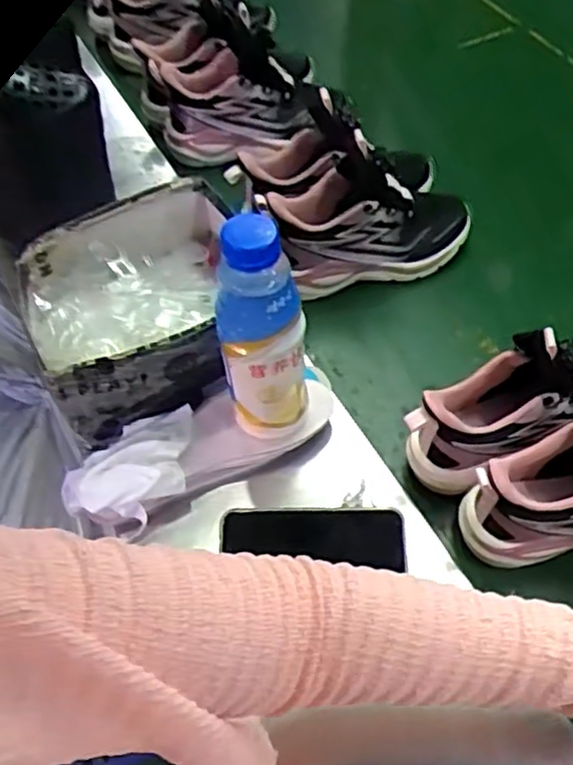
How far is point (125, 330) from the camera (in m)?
0.59
